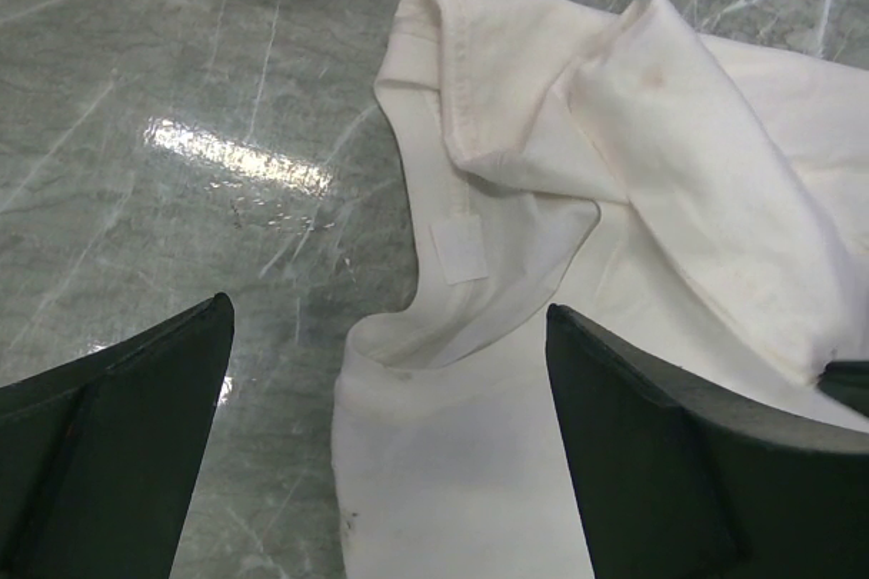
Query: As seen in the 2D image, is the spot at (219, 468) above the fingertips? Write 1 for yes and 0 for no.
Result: 0
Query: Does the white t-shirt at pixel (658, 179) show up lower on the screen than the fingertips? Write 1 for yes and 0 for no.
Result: 0
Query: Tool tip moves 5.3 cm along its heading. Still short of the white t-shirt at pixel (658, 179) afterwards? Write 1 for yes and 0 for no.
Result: 1
